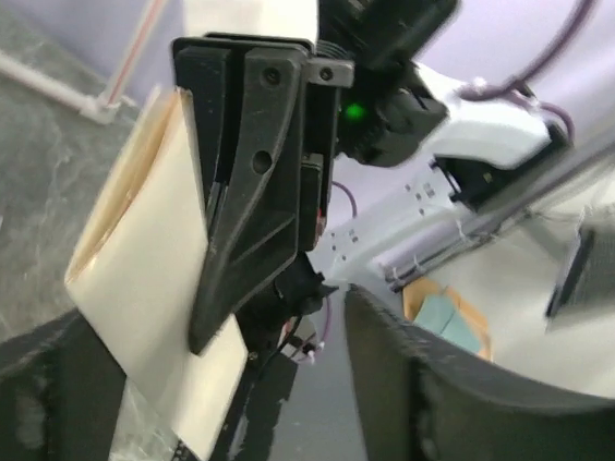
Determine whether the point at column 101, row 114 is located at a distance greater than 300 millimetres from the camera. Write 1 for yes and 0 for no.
1
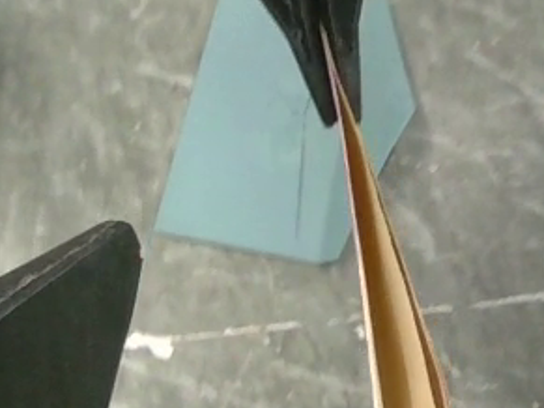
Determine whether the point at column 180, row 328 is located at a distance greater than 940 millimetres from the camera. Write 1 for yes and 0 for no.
0
